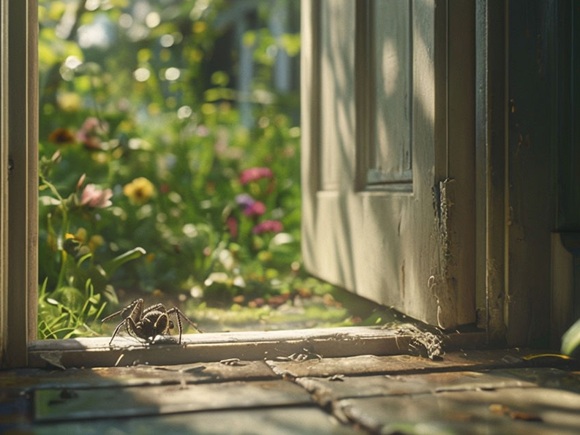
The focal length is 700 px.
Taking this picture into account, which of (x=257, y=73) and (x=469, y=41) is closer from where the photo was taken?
(x=469, y=41)

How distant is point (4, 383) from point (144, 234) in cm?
155

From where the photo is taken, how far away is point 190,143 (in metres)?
3.88

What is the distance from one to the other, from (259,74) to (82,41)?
2.23 meters

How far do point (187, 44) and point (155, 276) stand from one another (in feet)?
7.65

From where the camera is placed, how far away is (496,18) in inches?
68.7

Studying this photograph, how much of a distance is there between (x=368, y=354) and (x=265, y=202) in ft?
6.57

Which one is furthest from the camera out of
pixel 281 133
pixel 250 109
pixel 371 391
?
pixel 250 109

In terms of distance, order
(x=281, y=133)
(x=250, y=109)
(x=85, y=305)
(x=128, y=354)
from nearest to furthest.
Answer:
(x=128, y=354) → (x=85, y=305) → (x=281, y=133) → (x=250, y=109)

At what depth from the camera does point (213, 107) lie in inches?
185

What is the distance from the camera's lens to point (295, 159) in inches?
155

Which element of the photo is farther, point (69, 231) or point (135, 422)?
point (69, 231)

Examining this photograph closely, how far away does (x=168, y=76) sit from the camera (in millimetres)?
4280

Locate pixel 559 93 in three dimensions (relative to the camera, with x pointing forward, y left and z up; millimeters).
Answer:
(1732, -663, 306)

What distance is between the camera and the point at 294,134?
408 centimetres

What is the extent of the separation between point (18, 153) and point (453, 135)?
1.06 metres

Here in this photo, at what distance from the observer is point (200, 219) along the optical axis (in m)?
3.34

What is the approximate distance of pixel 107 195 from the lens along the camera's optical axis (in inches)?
95.7

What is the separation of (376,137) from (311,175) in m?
0.63

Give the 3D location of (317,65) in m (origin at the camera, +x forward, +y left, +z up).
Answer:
(2.85, -0.11, 0.62)

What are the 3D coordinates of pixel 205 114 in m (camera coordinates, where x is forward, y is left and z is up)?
(4.37, 0.53, 0.64)

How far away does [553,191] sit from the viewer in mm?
1740

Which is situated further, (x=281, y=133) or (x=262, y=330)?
(x=281, y=133)
